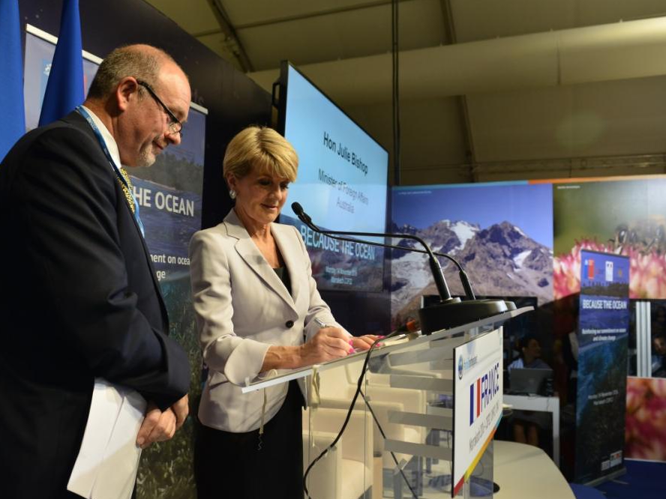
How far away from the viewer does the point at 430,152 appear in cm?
817

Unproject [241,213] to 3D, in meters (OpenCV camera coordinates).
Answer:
(-0.28, -0.11, 1.67)

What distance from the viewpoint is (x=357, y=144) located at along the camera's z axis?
423cm

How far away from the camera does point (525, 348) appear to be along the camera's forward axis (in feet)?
18.0

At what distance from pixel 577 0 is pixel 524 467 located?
4.47m

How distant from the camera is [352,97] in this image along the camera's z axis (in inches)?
221

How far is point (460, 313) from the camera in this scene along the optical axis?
3.86ft

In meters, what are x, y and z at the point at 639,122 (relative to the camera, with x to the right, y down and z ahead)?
(3.86, -1.61, 7.43)

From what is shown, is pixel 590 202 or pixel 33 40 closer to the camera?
pixel 33 40

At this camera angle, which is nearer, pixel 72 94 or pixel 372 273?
pixel 72 94

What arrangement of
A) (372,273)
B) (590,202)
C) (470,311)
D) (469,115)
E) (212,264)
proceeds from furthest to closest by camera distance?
(469,115) > (590,202) > (372,273) > (212,264) > (470,311)

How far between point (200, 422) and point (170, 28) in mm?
1847

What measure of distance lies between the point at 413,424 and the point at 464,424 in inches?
4.4

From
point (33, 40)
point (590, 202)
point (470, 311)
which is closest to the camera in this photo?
point (470, 311)

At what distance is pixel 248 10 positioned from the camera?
242 inches

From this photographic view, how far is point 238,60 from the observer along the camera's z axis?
6571 mm

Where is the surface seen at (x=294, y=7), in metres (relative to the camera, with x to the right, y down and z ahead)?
(-0.42, -2.62, 6.07)

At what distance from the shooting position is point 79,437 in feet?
2.87

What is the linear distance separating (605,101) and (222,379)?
23.5ft

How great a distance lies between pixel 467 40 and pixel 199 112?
4451 millimetres

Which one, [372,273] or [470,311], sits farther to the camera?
[372,273]

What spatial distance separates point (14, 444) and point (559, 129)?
7784 millimetres

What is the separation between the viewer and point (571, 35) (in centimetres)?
518
